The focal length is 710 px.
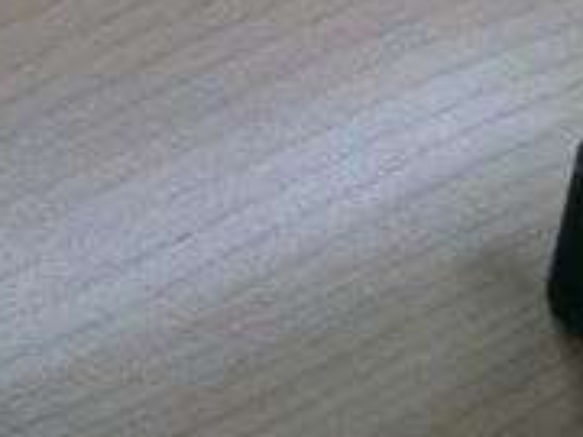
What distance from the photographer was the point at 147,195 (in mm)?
100

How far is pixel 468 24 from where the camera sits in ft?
0.40

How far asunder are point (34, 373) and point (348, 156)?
5.4 centimetres

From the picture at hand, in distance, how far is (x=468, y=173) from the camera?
111 mm

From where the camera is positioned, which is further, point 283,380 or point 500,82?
point 500,82

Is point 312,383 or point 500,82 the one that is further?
point 500,82

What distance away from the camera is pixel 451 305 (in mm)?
104

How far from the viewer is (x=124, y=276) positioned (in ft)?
0.31

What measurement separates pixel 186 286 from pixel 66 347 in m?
0.02

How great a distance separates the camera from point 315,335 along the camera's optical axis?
0.323 ft

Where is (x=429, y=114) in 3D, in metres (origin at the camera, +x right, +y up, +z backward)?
(0.020, 0.016, -0.113)

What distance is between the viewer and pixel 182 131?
0.10 m

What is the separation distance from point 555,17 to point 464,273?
4.8 cm

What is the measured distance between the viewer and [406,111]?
113mm

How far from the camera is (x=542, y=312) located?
106 millimetres

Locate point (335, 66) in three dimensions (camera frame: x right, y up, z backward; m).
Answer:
(0.006, 0.024, -0.113)

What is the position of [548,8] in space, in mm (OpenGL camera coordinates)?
(41, 35, -124)

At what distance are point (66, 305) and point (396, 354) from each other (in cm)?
4.4
